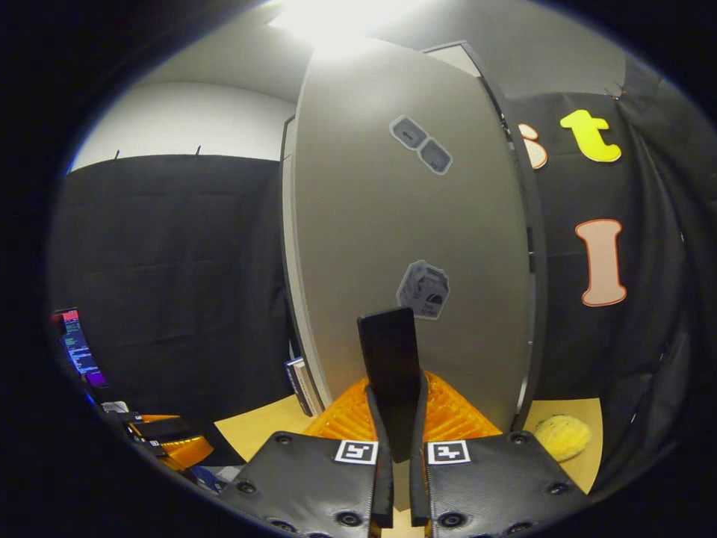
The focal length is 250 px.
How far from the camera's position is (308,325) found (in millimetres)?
134

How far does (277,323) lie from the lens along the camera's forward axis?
140.7 centimetres

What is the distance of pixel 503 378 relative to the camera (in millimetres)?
200

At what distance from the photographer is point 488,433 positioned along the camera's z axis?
0.063 m

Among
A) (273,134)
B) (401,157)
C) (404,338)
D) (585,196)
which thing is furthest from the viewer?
(273,134)

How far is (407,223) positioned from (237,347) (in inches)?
56.22

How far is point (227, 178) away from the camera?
1.355 metres

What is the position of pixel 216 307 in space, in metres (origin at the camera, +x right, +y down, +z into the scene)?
(-0.830, 0.238, 1.207)

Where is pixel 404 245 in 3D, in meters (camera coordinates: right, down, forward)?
(0.028, -0.017, 0.148)

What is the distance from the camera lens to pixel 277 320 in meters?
1.410

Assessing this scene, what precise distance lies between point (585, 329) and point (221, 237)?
1.769 metres

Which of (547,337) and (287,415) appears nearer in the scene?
(547,337)

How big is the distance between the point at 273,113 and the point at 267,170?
45.71 inches

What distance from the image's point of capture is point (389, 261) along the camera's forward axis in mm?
147

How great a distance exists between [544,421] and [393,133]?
0.737 m

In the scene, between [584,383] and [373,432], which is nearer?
[373,432]

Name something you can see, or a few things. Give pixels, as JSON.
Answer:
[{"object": "lit screen", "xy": [76, 348]}]

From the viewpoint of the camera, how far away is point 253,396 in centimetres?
119.3
